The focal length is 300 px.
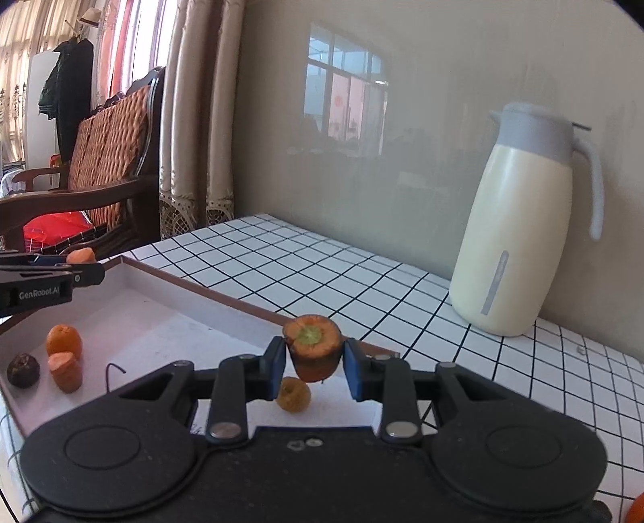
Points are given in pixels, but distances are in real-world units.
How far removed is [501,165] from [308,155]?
0.37m

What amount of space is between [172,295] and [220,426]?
0.27m

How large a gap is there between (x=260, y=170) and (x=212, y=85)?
23.2 centimetres

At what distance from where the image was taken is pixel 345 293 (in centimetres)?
37.4

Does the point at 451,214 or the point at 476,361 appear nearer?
the point at 476,361

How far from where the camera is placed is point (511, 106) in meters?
0.24

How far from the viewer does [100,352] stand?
0.738 feet

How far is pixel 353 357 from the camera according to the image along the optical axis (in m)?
0.11

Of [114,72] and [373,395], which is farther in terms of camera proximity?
[114,72]

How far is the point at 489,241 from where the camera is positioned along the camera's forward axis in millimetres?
290

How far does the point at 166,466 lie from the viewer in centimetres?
4.1

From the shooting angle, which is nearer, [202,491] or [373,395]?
[202,491]

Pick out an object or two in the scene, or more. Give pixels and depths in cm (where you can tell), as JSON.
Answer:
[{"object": "cream thermos jug", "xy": [519, 258], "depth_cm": 26.7}, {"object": "dark fruit", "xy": [23, 370]}, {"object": "checked tablecloth", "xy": [322, 278], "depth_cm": 40.8}, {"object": "yellowish fruit", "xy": [294, 395], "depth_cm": 19.9}, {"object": "carrot chunk", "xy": [65, 372]}, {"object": "green core", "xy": [310, 334], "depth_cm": 14.1}]

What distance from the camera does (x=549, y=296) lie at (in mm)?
349

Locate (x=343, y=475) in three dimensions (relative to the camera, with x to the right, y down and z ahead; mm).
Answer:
(5, 36, 45)

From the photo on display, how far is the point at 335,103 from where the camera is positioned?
477 mm

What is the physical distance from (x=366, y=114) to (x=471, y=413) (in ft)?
1.63

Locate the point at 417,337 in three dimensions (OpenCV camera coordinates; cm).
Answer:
(11.0, 7.0, 30.6)
